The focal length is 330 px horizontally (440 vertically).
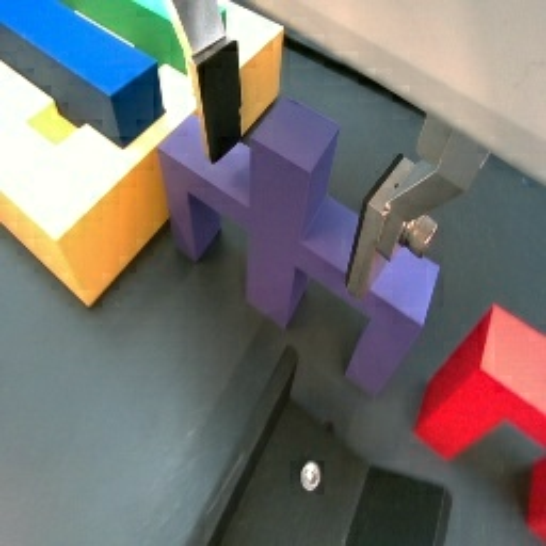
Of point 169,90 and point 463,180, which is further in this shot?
point 169,90

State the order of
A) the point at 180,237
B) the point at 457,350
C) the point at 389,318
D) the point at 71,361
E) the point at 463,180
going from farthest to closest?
1. the point at 180,237
2. the point at 71,361
3. the point at 457,350
4. the point at 389,318
5. the point at 463,180

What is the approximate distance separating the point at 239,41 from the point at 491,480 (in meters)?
0.29

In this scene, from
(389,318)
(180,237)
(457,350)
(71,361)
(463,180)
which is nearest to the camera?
(463,180)

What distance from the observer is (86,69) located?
7.64 inches

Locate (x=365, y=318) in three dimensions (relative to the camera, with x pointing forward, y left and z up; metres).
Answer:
(0.225, -0.067, -0.023)

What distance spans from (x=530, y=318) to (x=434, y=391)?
0.350ft

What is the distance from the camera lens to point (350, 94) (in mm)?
349

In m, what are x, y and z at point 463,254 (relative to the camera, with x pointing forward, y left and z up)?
(0.258, -0.154, 0.010)

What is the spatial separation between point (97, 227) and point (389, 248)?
160 millimetres

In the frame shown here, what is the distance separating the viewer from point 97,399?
0.19 meters

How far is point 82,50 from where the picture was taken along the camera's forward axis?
0.20 meters

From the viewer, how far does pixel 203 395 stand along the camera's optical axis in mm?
193

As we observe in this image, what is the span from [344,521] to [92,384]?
0.487 ft

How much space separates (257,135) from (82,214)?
0.340 ft

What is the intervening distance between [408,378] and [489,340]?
6.9cm

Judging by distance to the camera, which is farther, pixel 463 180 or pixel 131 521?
pixel 131 521

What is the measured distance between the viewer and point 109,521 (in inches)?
6.35

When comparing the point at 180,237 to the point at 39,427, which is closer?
the point at 39,427

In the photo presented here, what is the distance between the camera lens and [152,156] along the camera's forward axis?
0.686 feet

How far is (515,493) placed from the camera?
0.592ft

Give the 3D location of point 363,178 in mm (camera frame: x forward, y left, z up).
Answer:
(290, -84, 62)

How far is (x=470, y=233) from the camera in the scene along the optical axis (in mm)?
269
